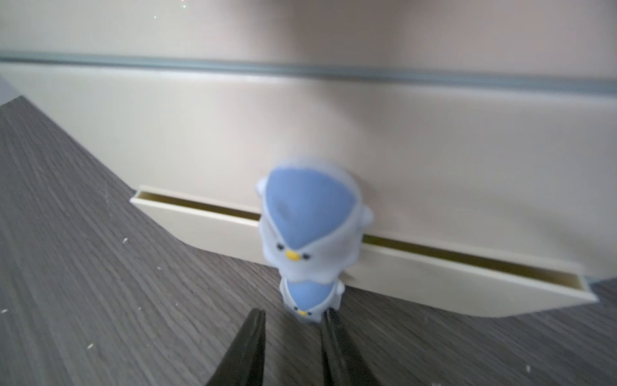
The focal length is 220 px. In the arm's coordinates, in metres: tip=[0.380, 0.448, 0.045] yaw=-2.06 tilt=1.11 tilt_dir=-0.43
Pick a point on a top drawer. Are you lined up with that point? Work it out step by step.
Top drawer: pixel (525, 36)
Spot straight below the gripper: (300, 317)
Offset right in the picture ≈ 0.044 m
Offset up in the picture ≈ 0.022 m
Picture right, in the arm's axes = (cos(yaw), sin(yaw)) = (cos(-2.06), sin(-2.06)) = (-0.470, -0.883)
Picture up, in the arm's axes = (-sin(yaw), cos(yaw)) = (0.883, -0.470)
Move = offset right × picture right + offset up × picture up = 0.044 × (-0.470, -0.883) + 0.022 × (0.883, -0.470) = (-0.001, -0.049) m
Target = tip + move = (0.380, 0.448) + (-0.001, -0.049) = (0.379, 0.399) m
Length of the move = √((-0.001)² + (-0.049)²) = 0.049 m
Lined up (within 0.02 m)? 0.049 ≥ 0.02, so no
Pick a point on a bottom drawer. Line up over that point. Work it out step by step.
Bottom drawer: pixel (476, 286)
Spot straight below the gripper: (300, 317)
Offset right in the picture ≈ 0.066 m
Offset up in the picture ≈ 0.007 m
Picture right, in the arm's axes = (cos(yaw), sin(yaw)) = (cos(-2.06), sin(-2.06)) = (-0.470, -0.883)
Picture up, in the arm's axes = (-sin(yaw), cos(yaw)) = (0.883, -0.470)
Move = offset right × picture right + offset up × picture up = 0.066 × (-0.470, -0.883) + 0.007 × (0.883, -0.470) = (-0.025, -0.062) m
Target = tip + move = (0.380, 0.448) + (-0.025, -0.062) = (0.355, 0.386) m
Length of the move = √((-0.025)² + (-0.062)²) = 0.067 m
Lined up before the move (within 0.02 m)? 0.067 ≥ 0.02, so no
